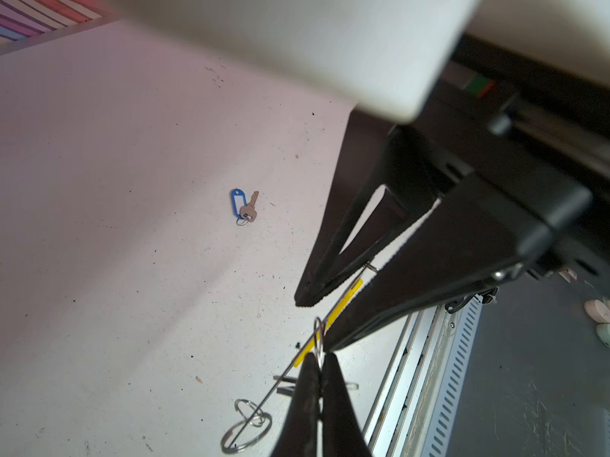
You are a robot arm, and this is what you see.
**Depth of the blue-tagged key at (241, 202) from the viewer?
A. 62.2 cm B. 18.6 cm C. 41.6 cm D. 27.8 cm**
C

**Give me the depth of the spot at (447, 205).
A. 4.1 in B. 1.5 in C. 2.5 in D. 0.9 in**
C

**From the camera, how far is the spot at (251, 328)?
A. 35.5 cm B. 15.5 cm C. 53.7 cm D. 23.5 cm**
A

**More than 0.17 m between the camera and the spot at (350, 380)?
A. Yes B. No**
A

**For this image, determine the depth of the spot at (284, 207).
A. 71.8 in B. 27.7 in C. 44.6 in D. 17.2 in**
D

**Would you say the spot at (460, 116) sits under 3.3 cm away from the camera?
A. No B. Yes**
A

